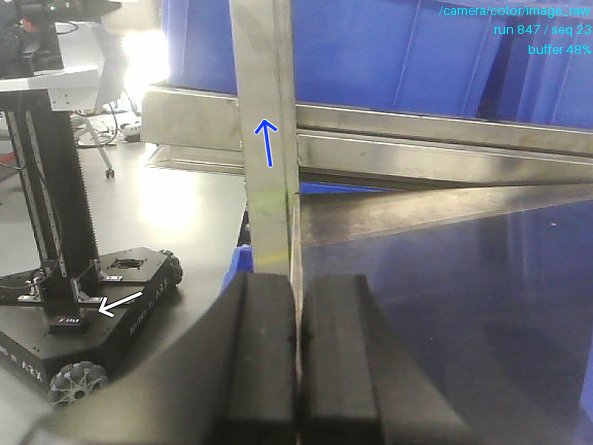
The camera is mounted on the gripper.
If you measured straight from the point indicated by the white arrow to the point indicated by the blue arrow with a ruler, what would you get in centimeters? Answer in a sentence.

Between the point indicated by the white arrow and the point indicated by the blue arrow, the distance is 111.6 centimetres.

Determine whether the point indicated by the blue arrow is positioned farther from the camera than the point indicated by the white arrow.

No.

